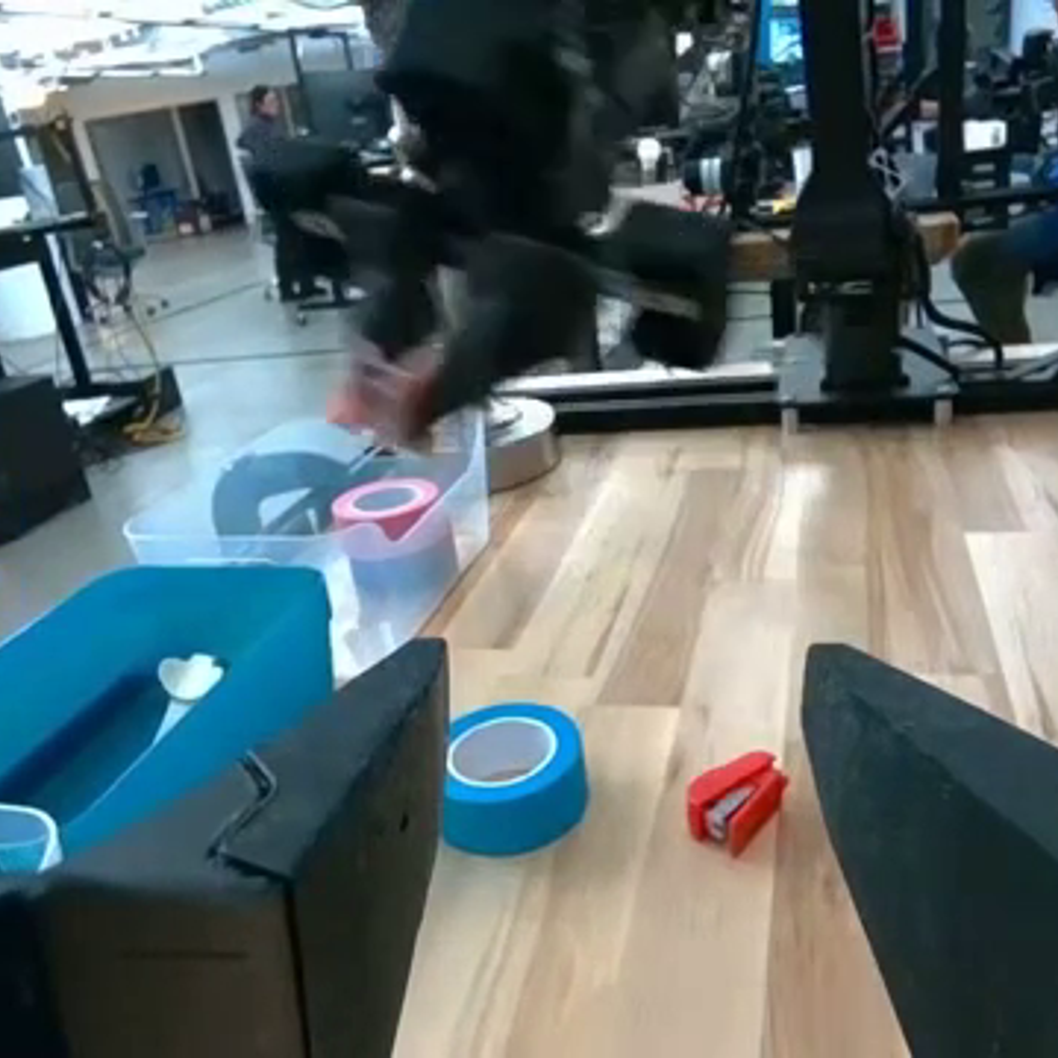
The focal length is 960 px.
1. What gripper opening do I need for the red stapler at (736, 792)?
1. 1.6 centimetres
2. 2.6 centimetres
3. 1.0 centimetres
2.
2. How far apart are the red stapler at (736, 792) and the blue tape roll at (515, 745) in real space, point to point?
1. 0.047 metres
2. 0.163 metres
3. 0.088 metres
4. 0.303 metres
3.
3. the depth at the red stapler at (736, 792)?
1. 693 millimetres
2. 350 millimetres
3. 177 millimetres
2.
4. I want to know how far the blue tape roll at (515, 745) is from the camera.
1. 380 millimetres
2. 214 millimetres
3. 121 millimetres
1.
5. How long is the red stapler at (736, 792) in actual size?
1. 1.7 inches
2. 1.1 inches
1.
